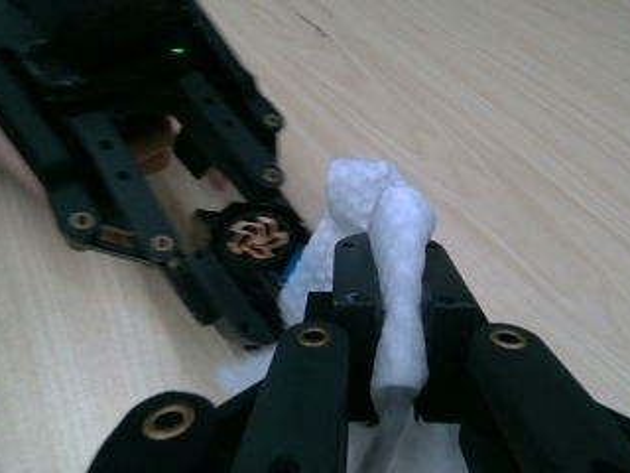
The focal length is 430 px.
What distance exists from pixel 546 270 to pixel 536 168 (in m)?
0.079

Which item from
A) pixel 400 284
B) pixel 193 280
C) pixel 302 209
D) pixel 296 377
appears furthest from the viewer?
pixel 302 209

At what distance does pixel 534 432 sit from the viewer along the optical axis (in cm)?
4.9

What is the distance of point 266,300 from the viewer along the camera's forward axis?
143 mm

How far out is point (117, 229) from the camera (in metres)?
0.135

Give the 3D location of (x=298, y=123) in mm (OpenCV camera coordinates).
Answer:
(-10, -71, 271)

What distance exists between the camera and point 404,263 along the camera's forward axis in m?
0.087

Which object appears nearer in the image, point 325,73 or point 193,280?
point 193,280

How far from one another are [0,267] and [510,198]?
0.254m

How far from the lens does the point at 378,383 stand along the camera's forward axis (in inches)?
2.93

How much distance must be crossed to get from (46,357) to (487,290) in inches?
7.36

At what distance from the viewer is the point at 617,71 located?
0.330 m

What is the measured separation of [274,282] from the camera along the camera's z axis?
14.2cm

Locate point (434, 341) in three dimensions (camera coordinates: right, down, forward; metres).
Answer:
(0.021, 0.019, 0.074)

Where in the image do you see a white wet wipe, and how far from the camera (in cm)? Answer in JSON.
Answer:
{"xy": [398, 267], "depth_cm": 8.7}

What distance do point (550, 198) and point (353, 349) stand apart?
0.209 metres

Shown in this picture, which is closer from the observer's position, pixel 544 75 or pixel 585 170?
pixel 585 170

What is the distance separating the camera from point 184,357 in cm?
17.2
